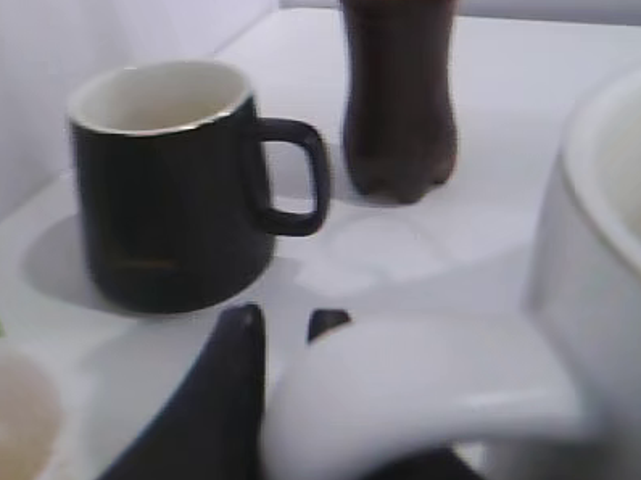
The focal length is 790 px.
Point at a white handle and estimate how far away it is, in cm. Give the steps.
Position in the image: (427, 397)
Endpoints: (264, 436), (556, 356)
Size in pixels = sqrt((556 - 264)**2 + (436 - 356)**2) = 303 px
Physical size ~ 2.9 cm
Distance = focal length * physical size / size in pixels = 790 * 2.9 / 303 = 7.6 cm
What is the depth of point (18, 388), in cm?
20.7
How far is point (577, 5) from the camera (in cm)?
64.4
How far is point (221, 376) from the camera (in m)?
0.094
